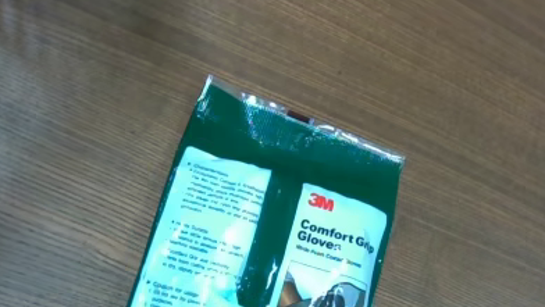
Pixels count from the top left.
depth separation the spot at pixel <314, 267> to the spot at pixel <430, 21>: 89 mm
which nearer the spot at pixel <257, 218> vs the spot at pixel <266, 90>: The spot at pixel <257, 218>
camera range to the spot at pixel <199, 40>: 294 mm
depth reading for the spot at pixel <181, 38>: 292 mm
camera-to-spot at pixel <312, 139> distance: 286 mm
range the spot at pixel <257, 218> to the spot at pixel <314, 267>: 43 mm
